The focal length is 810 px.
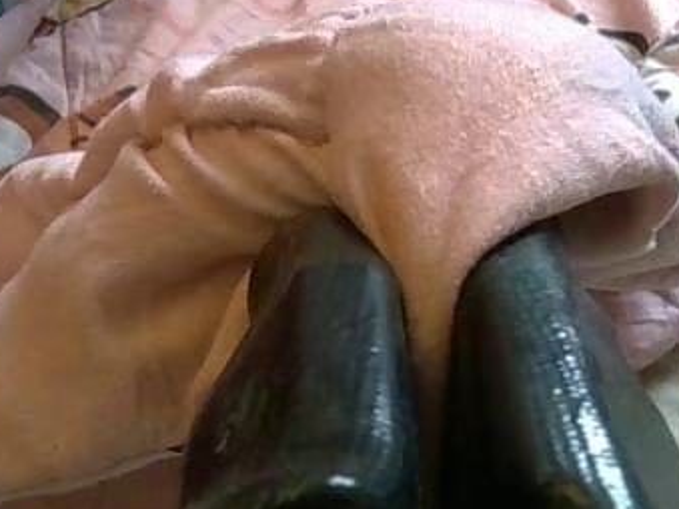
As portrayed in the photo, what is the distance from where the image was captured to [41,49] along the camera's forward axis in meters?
0.537

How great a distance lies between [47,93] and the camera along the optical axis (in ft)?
1.662

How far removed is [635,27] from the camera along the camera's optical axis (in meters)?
0.530

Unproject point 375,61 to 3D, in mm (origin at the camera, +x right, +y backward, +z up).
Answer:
(4, -88, 21)

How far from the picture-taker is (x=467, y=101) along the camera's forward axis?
7.9 cm

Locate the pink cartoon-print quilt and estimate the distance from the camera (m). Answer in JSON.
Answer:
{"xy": [427, 107], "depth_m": 0.080}

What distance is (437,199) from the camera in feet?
0.235

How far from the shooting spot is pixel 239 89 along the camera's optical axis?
0.331 ft

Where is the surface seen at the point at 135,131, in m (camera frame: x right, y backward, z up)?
(-0.029, -0.116, 0.017)

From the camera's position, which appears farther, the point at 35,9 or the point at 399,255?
the point at 35,9

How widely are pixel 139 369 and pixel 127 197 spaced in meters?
0.025

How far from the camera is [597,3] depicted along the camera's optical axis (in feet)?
1.807

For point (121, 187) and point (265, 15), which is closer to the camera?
point (121, 187)

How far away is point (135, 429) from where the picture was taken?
11.9 cm

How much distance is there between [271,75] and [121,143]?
3.0cm

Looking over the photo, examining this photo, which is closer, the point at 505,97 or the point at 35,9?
the point at 505,97

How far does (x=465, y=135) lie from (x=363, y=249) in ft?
0.051
